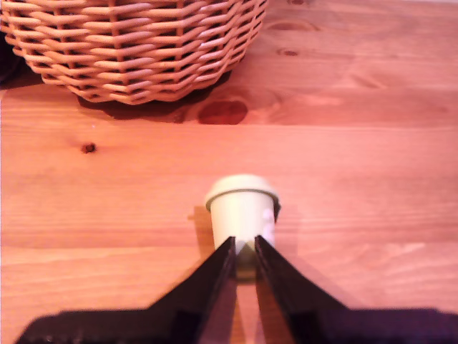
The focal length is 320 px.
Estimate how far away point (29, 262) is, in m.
0.154
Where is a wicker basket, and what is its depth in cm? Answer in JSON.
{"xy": [135, 46], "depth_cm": 17.6}
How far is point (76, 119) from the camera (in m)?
0.220
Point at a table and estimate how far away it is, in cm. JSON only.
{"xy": [358, 165], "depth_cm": 20.4}
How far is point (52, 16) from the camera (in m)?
0.163
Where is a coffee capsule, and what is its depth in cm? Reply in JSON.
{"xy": [243, 211], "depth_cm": 13.5}
